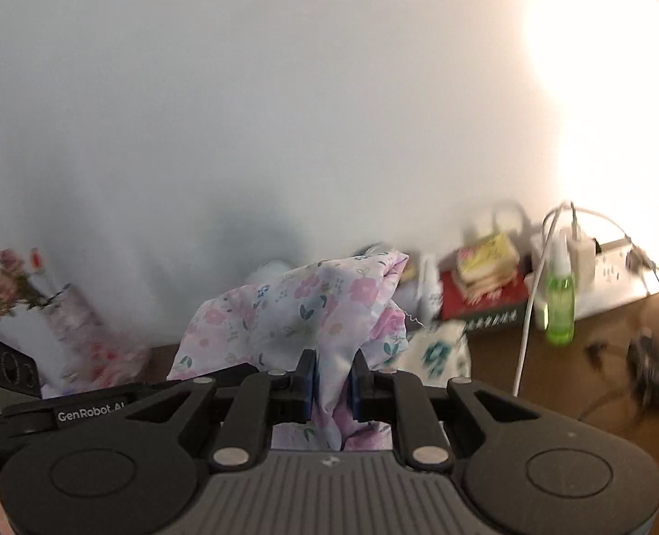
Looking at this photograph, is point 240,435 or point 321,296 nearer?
point 240,435

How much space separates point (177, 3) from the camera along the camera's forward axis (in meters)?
0.340

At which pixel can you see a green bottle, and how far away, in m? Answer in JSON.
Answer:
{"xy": [561, 298], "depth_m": 0.285}

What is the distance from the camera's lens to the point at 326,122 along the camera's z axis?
39.9cm

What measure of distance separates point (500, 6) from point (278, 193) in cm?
37.7

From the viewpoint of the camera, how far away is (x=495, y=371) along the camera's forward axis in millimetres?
320

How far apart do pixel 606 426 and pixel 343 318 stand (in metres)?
0.274

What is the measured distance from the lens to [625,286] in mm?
283

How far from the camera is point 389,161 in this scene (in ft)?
1.327

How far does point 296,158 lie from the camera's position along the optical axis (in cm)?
43.4

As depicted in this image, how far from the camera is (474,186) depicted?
390 millimetres

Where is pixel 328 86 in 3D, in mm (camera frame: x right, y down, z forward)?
(-1, -216, 372)

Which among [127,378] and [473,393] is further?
[127,378]

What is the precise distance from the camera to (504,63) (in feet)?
0.985

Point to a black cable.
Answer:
(642, 368)

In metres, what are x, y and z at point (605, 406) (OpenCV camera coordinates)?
(0.251, 0.124, 0.219)

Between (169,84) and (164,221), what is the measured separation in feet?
0.774

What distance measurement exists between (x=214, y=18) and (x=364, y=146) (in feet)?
0.882

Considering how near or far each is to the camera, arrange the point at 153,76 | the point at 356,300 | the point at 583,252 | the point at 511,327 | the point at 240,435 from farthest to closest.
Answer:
the point at 153,76 → the point at 511,327 → the point at 583,252 → the point at 356,300 → the point at 240,435
